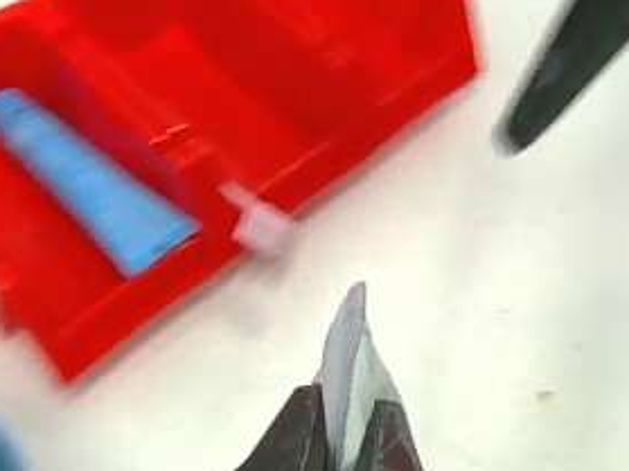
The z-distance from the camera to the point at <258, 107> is 61 cm.
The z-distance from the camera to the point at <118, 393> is 49 cm.
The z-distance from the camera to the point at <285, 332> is 53 cm.
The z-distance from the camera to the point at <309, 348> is 53 cm.
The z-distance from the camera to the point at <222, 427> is 49 cm.
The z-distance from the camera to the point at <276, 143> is 60 cm.
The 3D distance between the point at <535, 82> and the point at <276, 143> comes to 41 cm.
